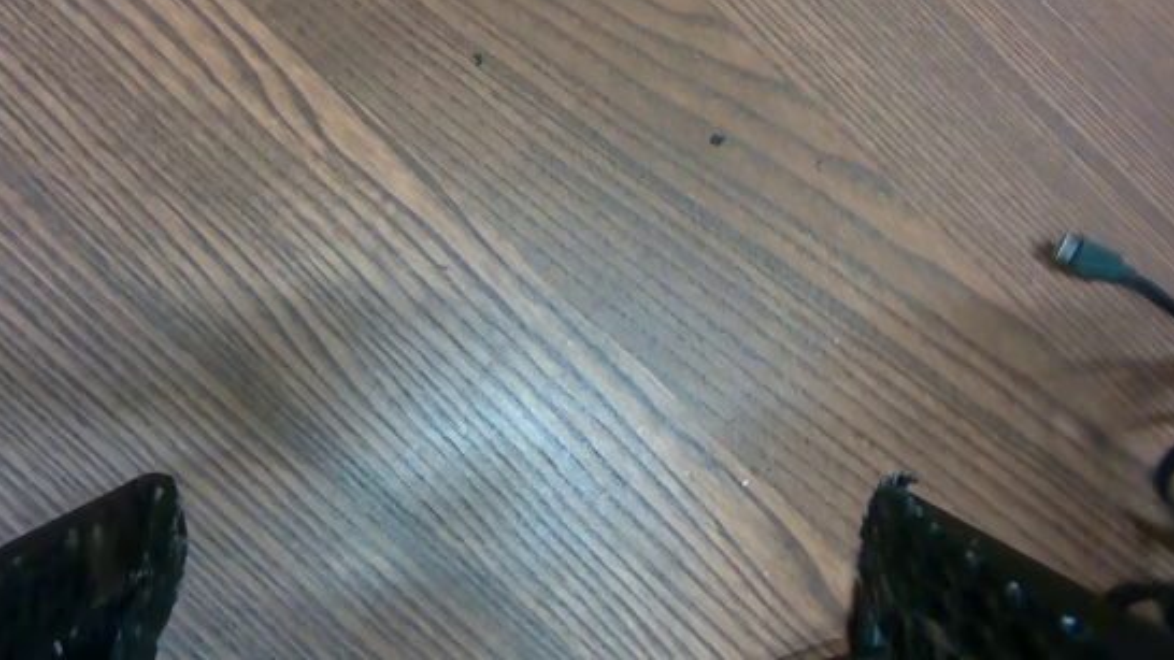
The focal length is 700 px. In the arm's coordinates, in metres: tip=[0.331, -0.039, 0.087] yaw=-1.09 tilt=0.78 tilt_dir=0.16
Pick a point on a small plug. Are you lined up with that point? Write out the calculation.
Small plug: pixel (1089, 261)
Spot straight below the gripper: (421, 496)
Error right in the image ≈ 0.256 m
Error up in the image ≈ 0.087 m
Image right, in the arm's axes = (cos(yaw), sin(yaw)) = (cos(-1.09), sin(-1.09)) = (0.462, -0.887)
Image up, in the arm's axes = (-sin(yaw), cos(yaw)) = (0.887, 0.462)
Move = error right * image right + error up * image up = 0.256 * (0.462, -0.887) + 0.087 * (0.887, 0.462) = (0.195, -0.187) m
Target = tip + move = (0.331, -0.039) + (0.195, -0.187) = (0.526, -0.226) m
Length of the move = sqrt(0.195^2 + (-0.187)^2) = 0.270 m
Lined up (within 0.02 m)? 0.270 >= 0.02, so no
